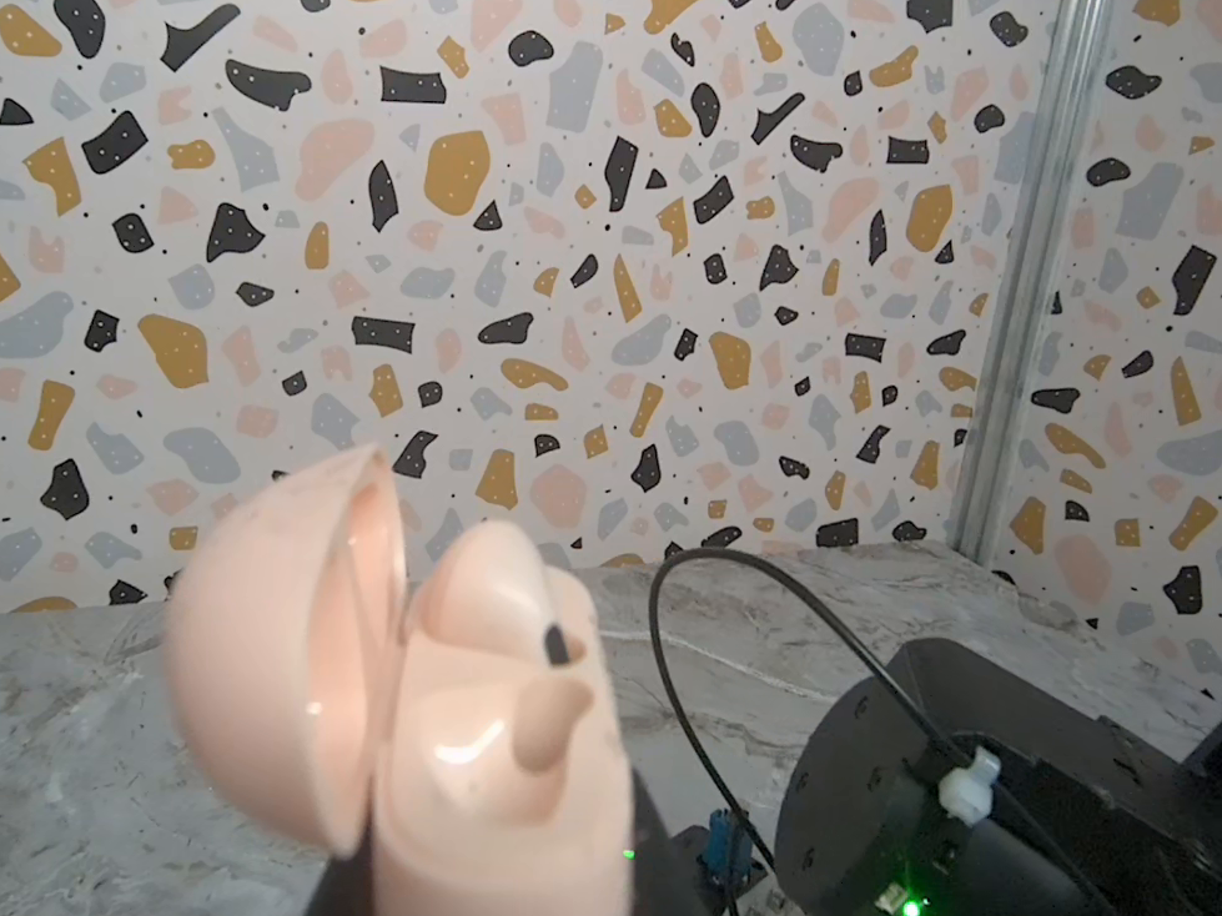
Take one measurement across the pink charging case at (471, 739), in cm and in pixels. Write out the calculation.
Actual span ≈ 3.0 cm
Opposite edges: (323, 849), (600, 645)
Apparent span = sqrt((600 - 323)^2 + (849 - 645)^2) = 344 px
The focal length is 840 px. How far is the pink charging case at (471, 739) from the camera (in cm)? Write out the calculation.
Depth = focal length * actual span / apparent span = 840 * 3.0 / 344 = 7.3 cm
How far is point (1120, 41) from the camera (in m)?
0.816
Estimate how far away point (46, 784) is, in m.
0.465
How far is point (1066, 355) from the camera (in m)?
0.866
